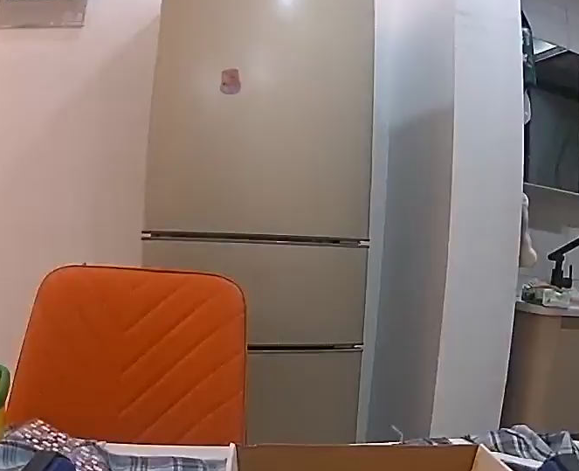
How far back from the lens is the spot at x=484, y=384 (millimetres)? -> About 1411 millimetres
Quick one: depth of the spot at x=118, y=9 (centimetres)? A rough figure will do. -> About 162 centimetres
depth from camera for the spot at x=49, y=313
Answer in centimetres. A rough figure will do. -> About 76 centimetres
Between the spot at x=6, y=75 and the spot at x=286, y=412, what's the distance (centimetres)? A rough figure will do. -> About 137 centimetres
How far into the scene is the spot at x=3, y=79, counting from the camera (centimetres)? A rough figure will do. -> About 154 centimetres
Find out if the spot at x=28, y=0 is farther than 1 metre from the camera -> Yes
